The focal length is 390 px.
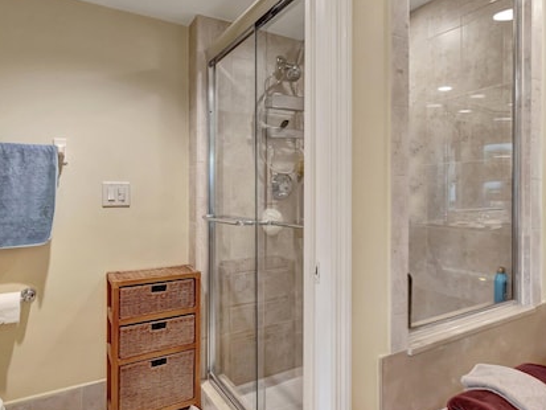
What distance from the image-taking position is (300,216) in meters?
1.73

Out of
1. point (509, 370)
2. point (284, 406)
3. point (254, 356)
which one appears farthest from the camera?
point (254, 356)

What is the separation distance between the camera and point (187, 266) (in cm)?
242

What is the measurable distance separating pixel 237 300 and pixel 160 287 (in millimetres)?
411

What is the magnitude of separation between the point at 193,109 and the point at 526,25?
1754 mm

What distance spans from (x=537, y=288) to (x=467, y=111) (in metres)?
0.78

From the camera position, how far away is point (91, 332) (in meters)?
2.28

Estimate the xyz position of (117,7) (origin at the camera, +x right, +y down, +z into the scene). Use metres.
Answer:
(-0.83, -1.08, 2.25)

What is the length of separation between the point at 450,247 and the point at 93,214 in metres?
1.85

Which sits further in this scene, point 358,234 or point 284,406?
point 284,406

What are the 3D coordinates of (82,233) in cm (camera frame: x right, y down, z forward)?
(-99, 15, 223)

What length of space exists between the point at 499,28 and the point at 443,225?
83 cm

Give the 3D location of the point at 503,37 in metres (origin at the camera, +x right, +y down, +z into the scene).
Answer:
(0.92, -0.67, 1.41)

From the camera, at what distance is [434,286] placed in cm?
140

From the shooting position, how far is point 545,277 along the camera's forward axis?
1.36 meters

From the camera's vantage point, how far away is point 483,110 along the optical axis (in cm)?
151

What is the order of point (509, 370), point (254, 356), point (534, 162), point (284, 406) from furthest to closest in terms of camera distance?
point (254, 356)
point (284, 406)
point (534, 162)
point (509, 370)

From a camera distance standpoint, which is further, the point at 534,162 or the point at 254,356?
the point at 254,356

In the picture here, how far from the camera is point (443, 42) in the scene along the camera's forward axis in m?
1.56

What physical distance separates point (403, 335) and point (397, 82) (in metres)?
0.70

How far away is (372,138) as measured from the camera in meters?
1.01

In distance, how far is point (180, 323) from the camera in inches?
84.9

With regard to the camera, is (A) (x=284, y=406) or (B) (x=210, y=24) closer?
(A) (x=284, y=406)
